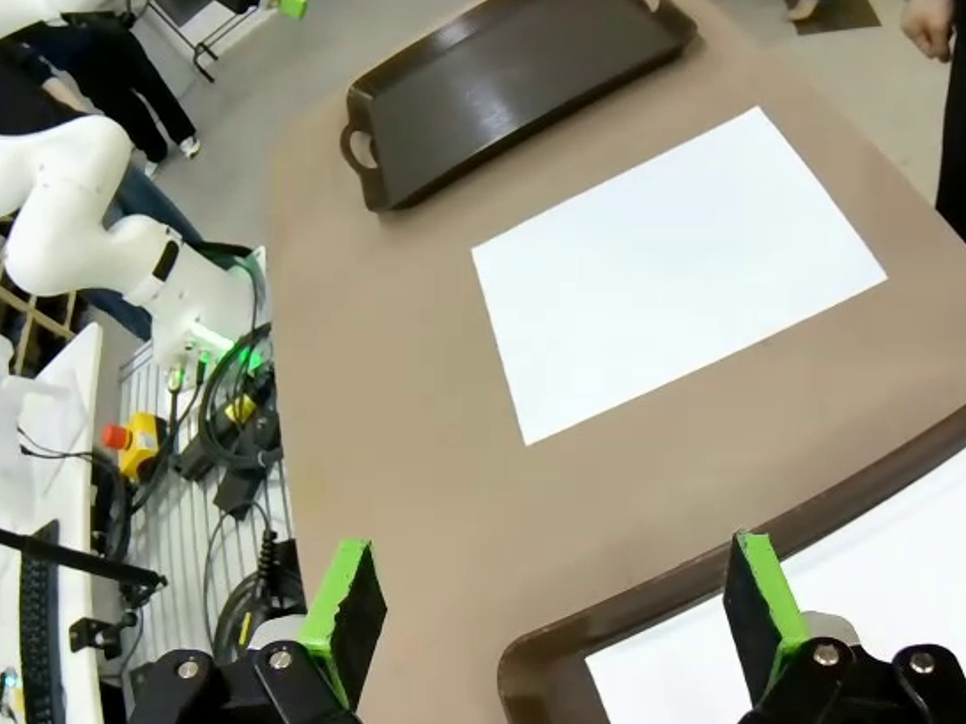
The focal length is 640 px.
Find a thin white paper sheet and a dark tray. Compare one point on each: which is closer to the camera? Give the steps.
Thin white paper sheet: at (717, 245), depth ≈ 49.1 cm
Dark tray: at (572, 32), depth ≈ 68.8 cm
Comparison: 49.1 < 68.8
Closer: thin white paper sheet
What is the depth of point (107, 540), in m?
0.816
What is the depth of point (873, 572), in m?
0.342
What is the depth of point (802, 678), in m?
0.082
